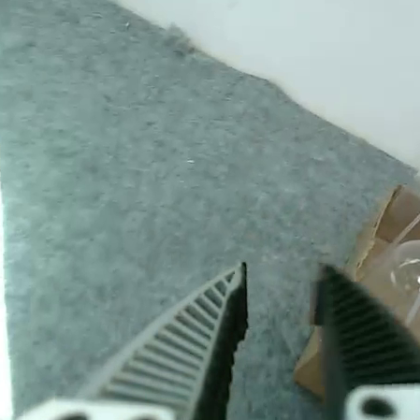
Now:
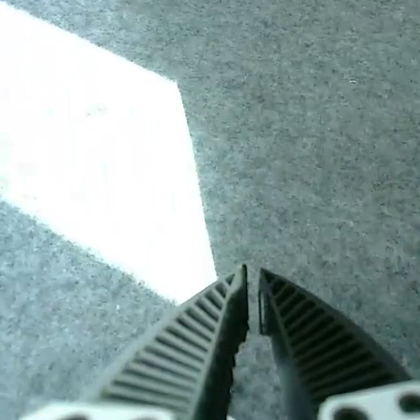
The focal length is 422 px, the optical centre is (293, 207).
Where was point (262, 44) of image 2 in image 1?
[101, 117]
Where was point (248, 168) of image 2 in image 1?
[67, 240]
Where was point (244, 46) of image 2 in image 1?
[81, 117]
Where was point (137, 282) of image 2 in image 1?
out of view
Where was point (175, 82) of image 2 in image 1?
out of view
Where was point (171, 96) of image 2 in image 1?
out of view
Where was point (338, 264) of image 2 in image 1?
hidden
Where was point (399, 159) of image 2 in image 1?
[229, 237]
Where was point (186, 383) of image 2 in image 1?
on the gripper
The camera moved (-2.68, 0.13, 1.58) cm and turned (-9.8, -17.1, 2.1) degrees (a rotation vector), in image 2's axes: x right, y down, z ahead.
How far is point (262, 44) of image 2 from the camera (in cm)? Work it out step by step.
Match in image 1: (101, 117)
Lens distortion: small
Without the rotation = (101, 117) rotated by (9.8, 17.1, -2.1) degrees = (229, 54)
Shift in x = 229 - 262 = -33 px
Pixels from centre = 229 - 293 = -64 px
Depth = (focal length * move right - pixels from centre * move ahead) / shift = (422 * (-2.68) - (-64) * 1.58) / (-33) = (-1130.96 - (-101.12)) / (-33) = -1029.84 / (-33) = 31.2 cm
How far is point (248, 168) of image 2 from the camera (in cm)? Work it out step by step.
Match in image 1: (67, 240)
Lens distortion: small
Without the rotation = (67, 240) rotated by (9.8, 17.1, -2.1) degrees = (211, 173)
Shift in x = 211 - 248 = -37 px
Pixels from centre = 211 - 293 = -82 px
Depth = (focal length * move right - pixels from centre * move ahead) / shift = (422 * (-2.68) - (-82) * 1.58) / (-37) = (-1130.96 - (-129.56)) / (-37) = -1001.4 / (-37) = 27.1 cm
